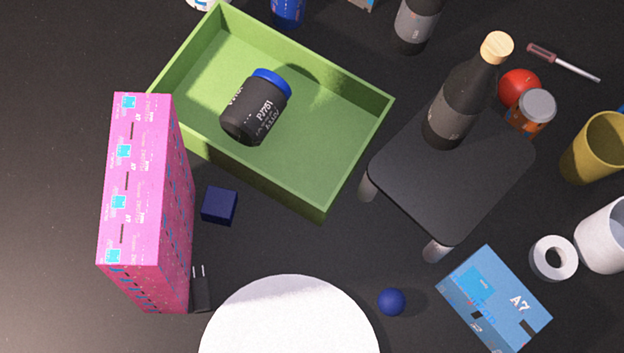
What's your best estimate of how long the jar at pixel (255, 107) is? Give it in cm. 11.2 cm
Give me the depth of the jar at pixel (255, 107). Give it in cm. 97.5 cm
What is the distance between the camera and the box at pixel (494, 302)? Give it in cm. 90.6 cm
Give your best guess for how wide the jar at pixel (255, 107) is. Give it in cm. 6.8 cm
